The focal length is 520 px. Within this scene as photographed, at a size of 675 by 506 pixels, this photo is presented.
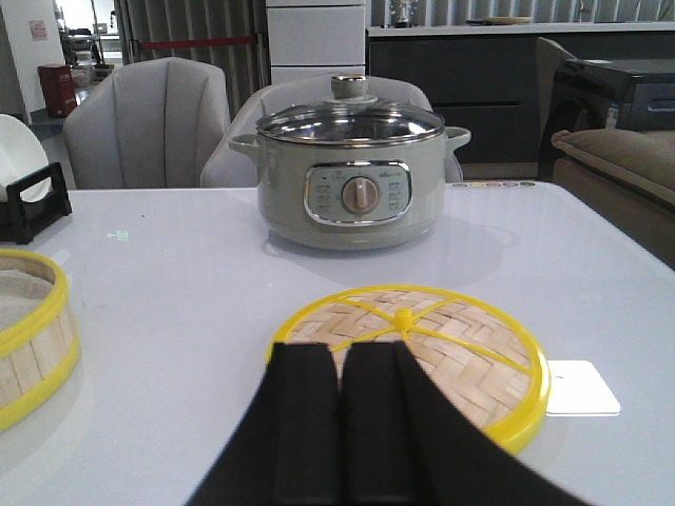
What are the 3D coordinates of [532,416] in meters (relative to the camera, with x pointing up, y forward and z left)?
(-0.116, 0.345, -0.131)

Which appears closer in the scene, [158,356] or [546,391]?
[546,391]

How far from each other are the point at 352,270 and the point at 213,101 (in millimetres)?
1011

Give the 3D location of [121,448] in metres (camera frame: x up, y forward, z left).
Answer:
(-0.139, 0.352, 0.143)

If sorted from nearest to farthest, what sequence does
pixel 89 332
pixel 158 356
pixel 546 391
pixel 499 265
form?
pixel 546 391, pixel 158 356, pixel 89 332, pixel 499 265

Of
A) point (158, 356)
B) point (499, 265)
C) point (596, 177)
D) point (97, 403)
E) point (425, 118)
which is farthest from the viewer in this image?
point (596, 177)

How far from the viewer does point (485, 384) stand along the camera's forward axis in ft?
1.190

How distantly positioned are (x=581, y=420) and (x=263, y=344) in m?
0.256

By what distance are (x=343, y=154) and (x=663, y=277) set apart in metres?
0.369

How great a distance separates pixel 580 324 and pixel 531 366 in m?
0.123

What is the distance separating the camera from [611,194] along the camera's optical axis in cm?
139.0

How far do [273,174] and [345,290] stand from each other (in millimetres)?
165

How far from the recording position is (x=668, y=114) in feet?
5.416

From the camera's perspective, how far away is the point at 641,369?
419mm

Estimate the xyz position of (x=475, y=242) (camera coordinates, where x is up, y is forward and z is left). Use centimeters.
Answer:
(-0.3, 65.8, -17.8)

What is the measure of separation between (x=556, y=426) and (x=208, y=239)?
0.468 m

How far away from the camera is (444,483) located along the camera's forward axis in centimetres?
7.2

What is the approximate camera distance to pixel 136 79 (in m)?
1.535

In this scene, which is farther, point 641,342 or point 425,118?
point 425,118

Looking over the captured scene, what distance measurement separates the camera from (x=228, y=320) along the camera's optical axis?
19.55 inches

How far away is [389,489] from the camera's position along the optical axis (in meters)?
0.077

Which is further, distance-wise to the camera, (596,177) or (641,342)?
(596,177)

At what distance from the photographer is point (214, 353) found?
1.471ft
